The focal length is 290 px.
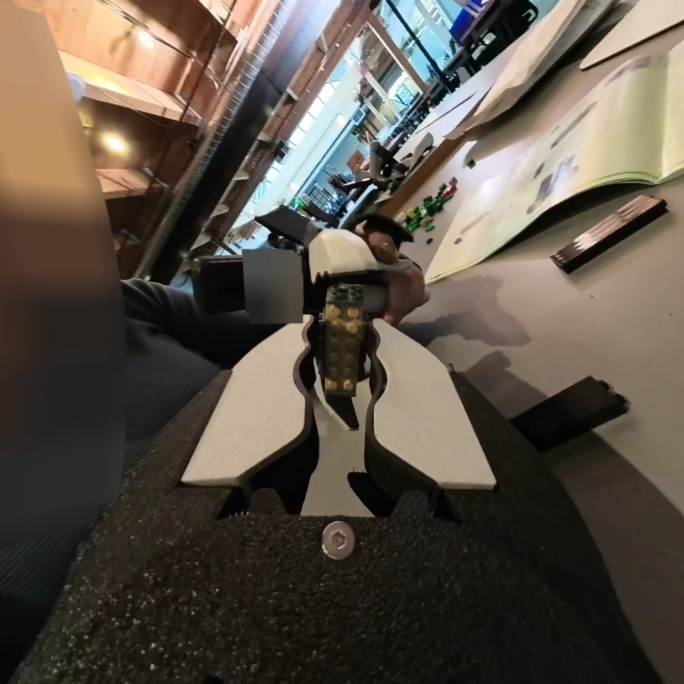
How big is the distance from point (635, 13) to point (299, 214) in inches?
48.42

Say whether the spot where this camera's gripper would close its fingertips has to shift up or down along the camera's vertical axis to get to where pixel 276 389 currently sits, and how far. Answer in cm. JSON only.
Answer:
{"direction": "down", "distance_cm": 2.4}

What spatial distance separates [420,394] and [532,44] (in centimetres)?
62.8

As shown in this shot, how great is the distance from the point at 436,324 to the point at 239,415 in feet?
0.686

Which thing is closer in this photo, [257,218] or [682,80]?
[682,80]

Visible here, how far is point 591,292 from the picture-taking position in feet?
0.499

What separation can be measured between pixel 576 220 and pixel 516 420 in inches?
6.14

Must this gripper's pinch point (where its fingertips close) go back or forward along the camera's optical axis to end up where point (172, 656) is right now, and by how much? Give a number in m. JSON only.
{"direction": "back", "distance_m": 0.105}

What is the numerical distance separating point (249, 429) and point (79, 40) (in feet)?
15.186

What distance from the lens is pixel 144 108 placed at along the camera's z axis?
3291 millimetres

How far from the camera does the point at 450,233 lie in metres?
0.353

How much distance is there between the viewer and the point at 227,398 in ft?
0.273

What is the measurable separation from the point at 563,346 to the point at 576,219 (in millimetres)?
109

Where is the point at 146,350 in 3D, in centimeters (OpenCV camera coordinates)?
(-21.8, 0.9, 32.0)

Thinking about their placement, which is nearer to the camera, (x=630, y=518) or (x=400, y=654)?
(x=400, y=654)

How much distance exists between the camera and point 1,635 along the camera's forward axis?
175 millimetres

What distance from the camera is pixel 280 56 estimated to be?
398.4 centimetres

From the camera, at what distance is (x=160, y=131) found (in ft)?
13.514

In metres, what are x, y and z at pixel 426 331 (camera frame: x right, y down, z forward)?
(0.076, -0.009, 0.256)

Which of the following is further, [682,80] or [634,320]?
[682,80]

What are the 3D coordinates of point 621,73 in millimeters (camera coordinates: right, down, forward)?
(228, -219, 234)

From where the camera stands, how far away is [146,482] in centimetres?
6.2

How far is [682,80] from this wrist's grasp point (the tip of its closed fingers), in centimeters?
29.0

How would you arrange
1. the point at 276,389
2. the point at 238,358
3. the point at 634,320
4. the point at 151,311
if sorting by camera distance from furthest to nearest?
the point at 238,358 > the point at 151,311 > the point at 634,320 > the point at 276,389

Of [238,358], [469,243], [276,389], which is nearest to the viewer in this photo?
[276,389]

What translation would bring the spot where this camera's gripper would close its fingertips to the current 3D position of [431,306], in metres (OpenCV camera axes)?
(0.086, -0.024, 0.134)

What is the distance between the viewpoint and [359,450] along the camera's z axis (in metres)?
0.224
